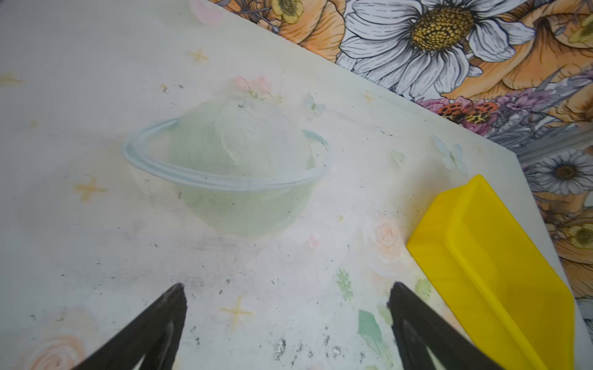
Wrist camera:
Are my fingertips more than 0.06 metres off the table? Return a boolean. True.
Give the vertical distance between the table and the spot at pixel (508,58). Approximately 0.150 metres.
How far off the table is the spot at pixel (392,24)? Approximately 0.098 metres.
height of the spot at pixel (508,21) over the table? Approximately 0.185 metres.
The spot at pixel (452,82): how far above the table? Approximately 0.072 metres.
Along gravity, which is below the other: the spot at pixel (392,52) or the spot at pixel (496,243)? The spot at pixel (496,243).
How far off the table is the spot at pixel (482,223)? Approximately 0.034 metres.
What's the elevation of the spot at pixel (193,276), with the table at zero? Approximately 0.000 metres.
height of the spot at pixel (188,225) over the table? Approximately 0.000 metres.
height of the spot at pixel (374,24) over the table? Approximately 0.083 metres.
